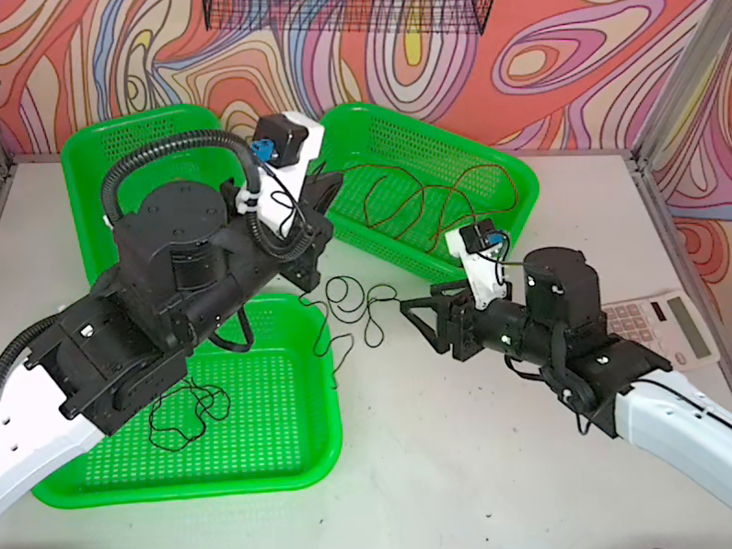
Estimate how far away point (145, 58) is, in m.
1.128
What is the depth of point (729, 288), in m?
1.052
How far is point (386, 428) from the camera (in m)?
0.907
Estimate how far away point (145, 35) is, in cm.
109.0
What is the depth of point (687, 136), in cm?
117.0
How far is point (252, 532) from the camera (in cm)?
82.7
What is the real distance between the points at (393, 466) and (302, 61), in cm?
65.6
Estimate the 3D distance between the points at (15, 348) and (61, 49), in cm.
76.8
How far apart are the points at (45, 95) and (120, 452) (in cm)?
62.5
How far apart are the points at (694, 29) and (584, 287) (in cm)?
71.2
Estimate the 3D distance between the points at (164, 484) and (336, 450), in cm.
23.6
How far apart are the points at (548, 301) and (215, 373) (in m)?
0.487
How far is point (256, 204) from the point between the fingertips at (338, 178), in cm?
13.0
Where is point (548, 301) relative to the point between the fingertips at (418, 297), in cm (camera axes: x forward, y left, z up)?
-17.8, -9.3, 1.5
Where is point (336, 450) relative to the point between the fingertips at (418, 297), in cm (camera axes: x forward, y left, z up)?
-3.3, 10.3, -17.8
